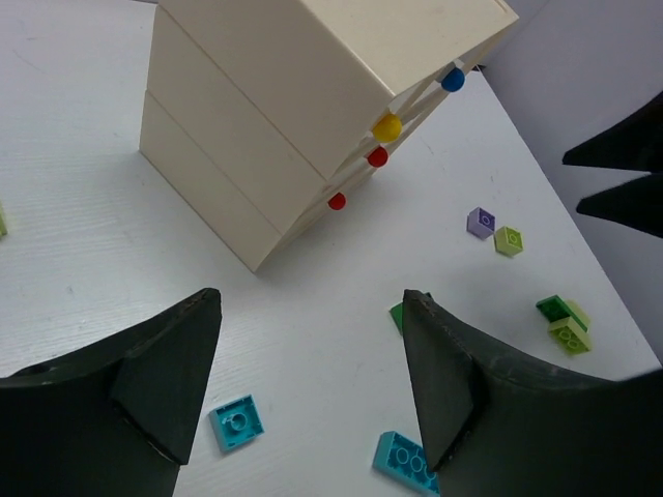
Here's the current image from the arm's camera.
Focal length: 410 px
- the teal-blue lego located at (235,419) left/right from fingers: left: 7 cm
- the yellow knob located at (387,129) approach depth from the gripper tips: 14 cm
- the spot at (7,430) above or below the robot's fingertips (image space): below
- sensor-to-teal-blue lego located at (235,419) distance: 32 cm
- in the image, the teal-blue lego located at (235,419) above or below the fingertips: below
